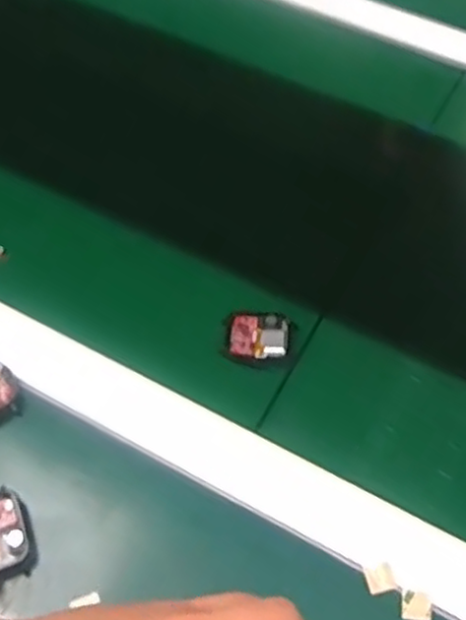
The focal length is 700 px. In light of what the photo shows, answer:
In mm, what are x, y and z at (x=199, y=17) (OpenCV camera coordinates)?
(-39, -351, 858)

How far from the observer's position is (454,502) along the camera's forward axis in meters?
0.408

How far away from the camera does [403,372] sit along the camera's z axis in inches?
17.44

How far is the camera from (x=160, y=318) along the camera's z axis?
1013 millimetres

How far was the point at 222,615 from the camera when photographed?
30.0 centimetres

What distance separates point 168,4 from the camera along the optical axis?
0.854 metres

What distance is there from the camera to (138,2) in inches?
33.56

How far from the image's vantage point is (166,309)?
3.322 ft

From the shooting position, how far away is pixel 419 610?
0.357m

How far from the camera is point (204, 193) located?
97.5 centimetres

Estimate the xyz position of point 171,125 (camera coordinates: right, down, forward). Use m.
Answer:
(-0.077, -0.235, 0.911)

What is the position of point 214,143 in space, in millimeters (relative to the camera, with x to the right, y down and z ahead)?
(-23, -221, 944)

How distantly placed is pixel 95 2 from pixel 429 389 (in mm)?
642
